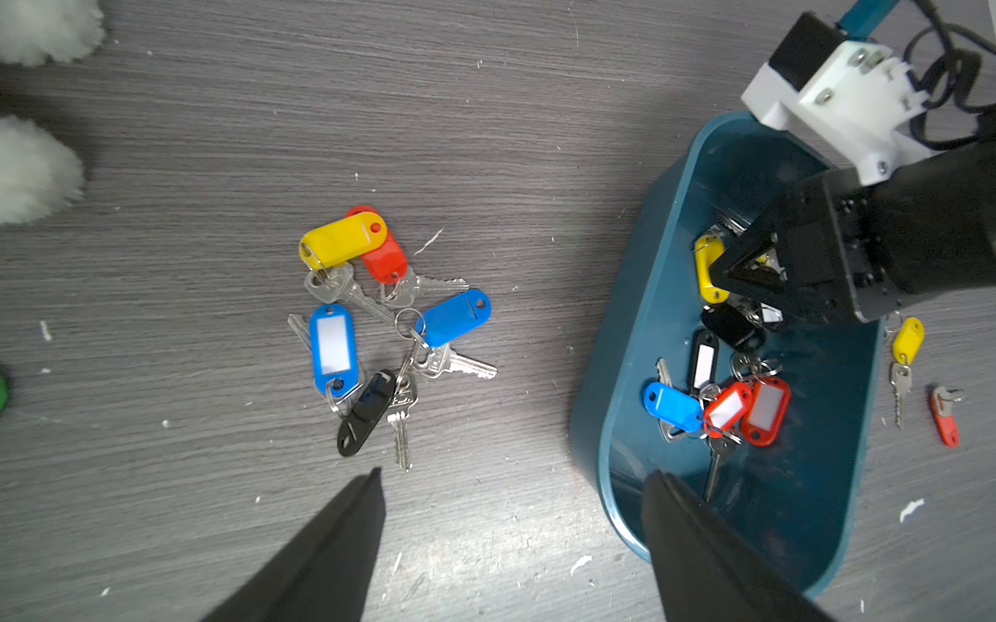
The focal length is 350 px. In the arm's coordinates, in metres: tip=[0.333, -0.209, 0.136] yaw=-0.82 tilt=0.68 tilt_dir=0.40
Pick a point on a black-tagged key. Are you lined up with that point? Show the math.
Black-tagged key: pixel (368, 409)
Spot straight below the gripper: (453, 423)
Error right in the image: about -0.047 m
Error up in the image: about 0.011 m
Image right, in the arm's axes = (cos(yaw), sin(yaw)) = (cos(-0.82), sin(-0.82)) = (0.682, -0.731)
Image up, in the arm's axes = (-sin(yaw), cos(yaw)) = (0.731, 0.682)
Move = error right * image right + error up * image up = -0.047 * (0.682, -0.731) + 0.011 * (0.731, 0.682) = (-0.024, 0.042) m
Target = tip + move = (0.333, -0.209) + (-0.024, 0.042) = (0.309, -0.167) m
Length of the move = sqrt((-0.024)^2 + 0.042^2) = 0.048 m
Lined up (within 0.02 m)? 0.048 >= 0.02, so no
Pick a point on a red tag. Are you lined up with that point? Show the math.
Red tag: pixel (385, 262)
Spot straight below the gripper: (453, 423)
Error right in the image: about -0.042 m
Error up in the image: about 0.090 m
Image right, in the arm's axes = (cos(yaw), sin(yaw)) = (cos(-0.82), sin(-0.82)) = (0.682, -0.731)
Image up, in the arm's axes = (-sin(yaw), cos(yaw)) = (0.731, 0.682)
Move = error right * image right + error up * image up = -0.042 * (0.682, -0.731) + 0.090 * (0.731, 0.682) = (0.037, 0.092) m
Target = tip + move = (0.333, -0.209) + (0.037, 0.092) = (0.370, -0.117) m
Length of the move = sqrt(0.037^2 + 0.092^2) = 0.099 m
Lined up (within 0.02 m)? 0.099 >= 0.02, so no
